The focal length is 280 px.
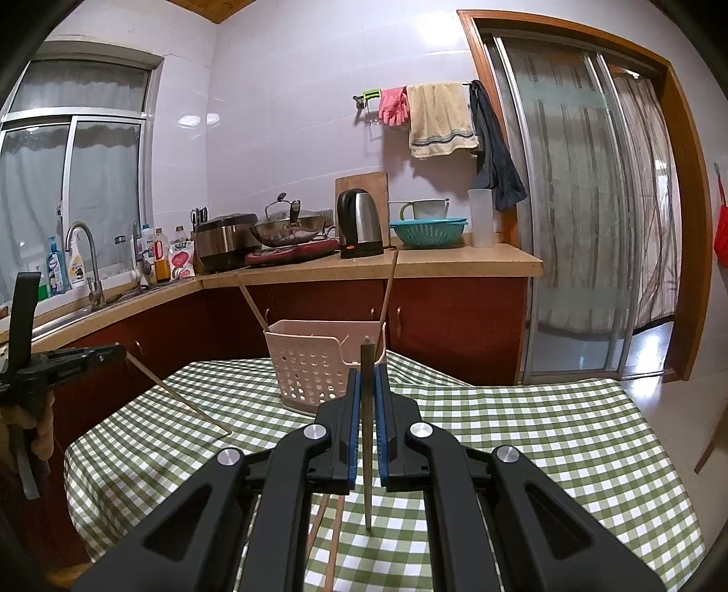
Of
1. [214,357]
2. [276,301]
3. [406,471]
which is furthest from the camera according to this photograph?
[214,357]

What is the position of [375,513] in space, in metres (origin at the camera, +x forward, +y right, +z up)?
(0.243, 0.011, -0.224)

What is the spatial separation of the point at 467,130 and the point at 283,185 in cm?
95.2

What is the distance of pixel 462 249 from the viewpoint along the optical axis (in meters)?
0.886

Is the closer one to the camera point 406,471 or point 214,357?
point 406,471

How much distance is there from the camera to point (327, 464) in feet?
0.211

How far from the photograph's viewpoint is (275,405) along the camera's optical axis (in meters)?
0.469

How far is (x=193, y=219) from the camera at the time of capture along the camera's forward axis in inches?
45.52

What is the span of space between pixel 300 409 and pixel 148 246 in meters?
1.280

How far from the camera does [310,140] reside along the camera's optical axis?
122.8 centimetres

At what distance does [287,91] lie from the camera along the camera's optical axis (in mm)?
1175

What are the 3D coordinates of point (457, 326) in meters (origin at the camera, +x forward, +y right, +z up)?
(0.702, 0.242, -0.050)

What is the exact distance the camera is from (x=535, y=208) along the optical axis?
1067 millimetres

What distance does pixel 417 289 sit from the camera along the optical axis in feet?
2.316

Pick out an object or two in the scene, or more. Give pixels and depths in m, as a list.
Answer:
- holder (318, 359): 0.390 m

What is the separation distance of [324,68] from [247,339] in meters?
1.421

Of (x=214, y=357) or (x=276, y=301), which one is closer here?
(x=276, y=301)

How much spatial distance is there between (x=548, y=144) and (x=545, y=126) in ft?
0.352
